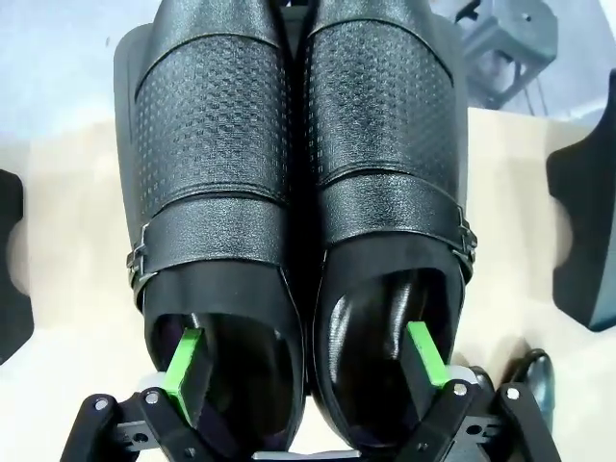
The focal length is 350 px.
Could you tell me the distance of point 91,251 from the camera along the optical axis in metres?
0.277

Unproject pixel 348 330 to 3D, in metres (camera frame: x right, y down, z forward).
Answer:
(0.015, 0.033, 0.119)

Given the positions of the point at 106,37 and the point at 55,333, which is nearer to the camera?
the point at 55,333

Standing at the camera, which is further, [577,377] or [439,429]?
[577,377]

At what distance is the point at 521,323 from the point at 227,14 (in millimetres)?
365

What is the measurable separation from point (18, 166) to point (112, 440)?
334mm

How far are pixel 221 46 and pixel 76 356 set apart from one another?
1.021 feet

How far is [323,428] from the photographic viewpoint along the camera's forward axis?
29.3cm

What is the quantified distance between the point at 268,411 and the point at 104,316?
0.224 meters

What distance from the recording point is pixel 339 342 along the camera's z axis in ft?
0.394

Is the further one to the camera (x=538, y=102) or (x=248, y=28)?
(x=538, y=102)

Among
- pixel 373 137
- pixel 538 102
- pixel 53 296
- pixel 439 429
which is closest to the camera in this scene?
pixel 439 429

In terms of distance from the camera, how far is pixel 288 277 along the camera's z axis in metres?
0.117

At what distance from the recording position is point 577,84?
120.9 cm

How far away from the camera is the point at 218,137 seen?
124 millimetres

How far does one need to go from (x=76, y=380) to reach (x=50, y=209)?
172 millimetres

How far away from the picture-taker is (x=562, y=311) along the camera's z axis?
1.018 feet

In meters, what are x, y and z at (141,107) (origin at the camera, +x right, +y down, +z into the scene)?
(-0.074, -0.058, 0.136)

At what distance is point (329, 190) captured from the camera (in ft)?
0.420

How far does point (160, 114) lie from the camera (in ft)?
0.423

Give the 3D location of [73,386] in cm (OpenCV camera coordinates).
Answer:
(-23.7, 15.2, 27.5)

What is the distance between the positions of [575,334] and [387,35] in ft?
1.284

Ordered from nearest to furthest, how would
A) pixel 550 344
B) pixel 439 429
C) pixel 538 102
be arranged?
pixel 439 429
pixel 550 344
pixel 538 102
